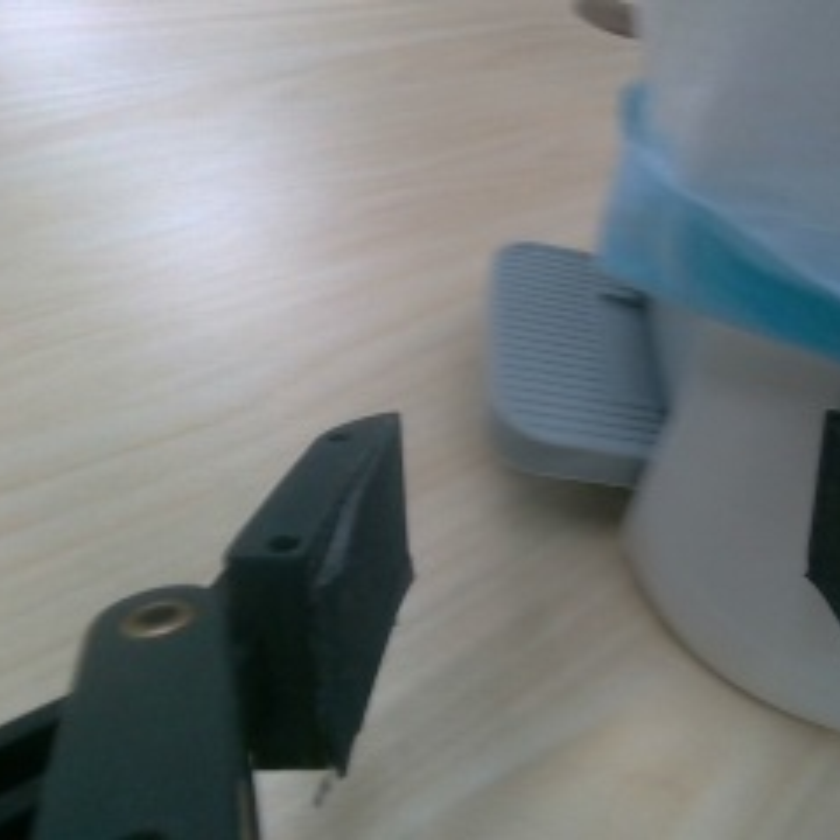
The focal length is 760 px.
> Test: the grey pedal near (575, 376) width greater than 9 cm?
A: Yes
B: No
B
